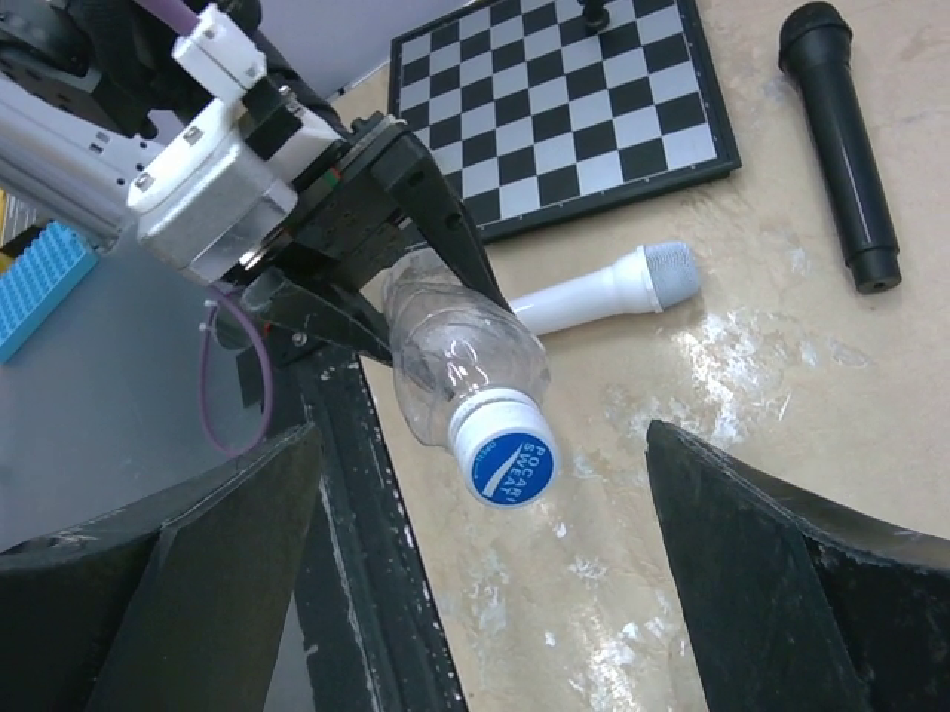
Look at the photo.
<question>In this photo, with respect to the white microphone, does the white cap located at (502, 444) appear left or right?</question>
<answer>Left</answer>
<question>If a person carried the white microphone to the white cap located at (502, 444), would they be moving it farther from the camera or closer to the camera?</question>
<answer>Closer</answer>
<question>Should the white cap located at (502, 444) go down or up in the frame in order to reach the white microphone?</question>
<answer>Up</answer>
